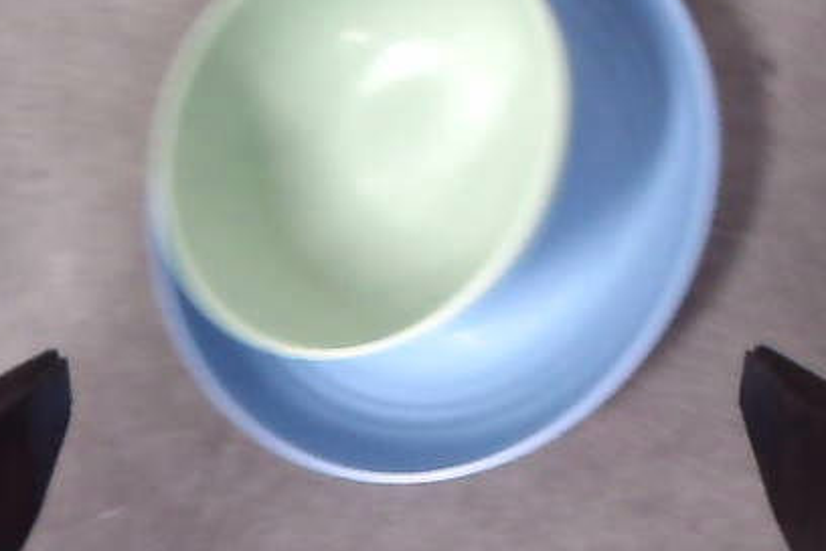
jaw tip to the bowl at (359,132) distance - 21.3 cm.
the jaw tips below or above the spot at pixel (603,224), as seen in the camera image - Below.
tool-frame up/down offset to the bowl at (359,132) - 3.9 cm down.
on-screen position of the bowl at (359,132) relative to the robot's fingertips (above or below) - Above.
